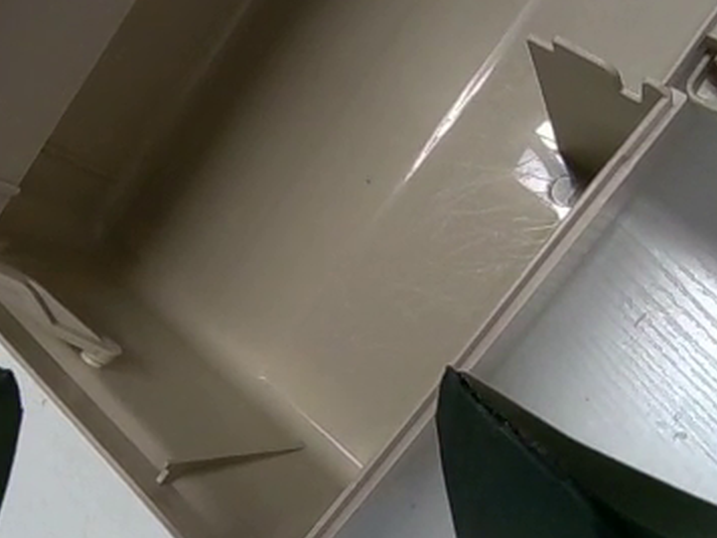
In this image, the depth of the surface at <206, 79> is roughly 36.0 cm.
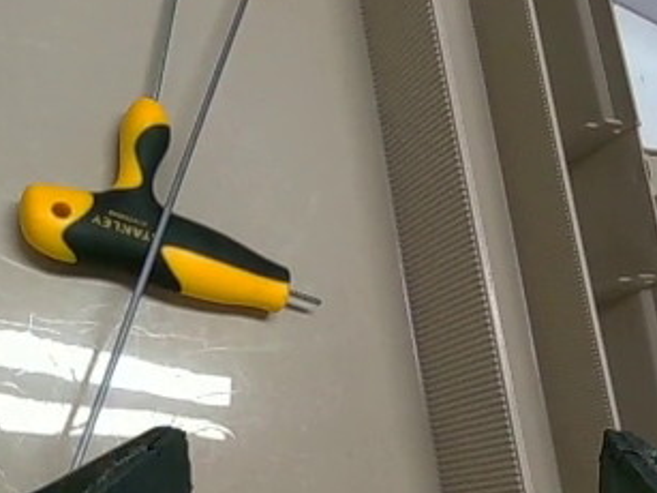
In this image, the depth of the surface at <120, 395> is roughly 23.8 cm.
